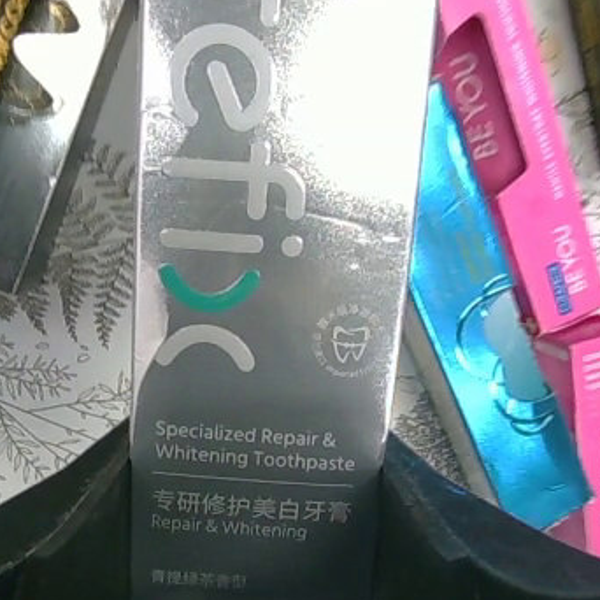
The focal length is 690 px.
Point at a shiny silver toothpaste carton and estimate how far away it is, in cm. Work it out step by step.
Position in the image: (286, 41)
Endpoints: (138, 268), (406, 281)
Apparent span = sqrt((406 - 138)^2 + (281 - 268)^2) = 268 px
Physical span: about 4.3 cm
Distance = focal length * physical span / apparent span = 690 * 4.3 / 268 = 11.1 cm
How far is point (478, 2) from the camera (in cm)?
24.7
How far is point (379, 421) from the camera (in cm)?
11.5
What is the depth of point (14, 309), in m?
0.276
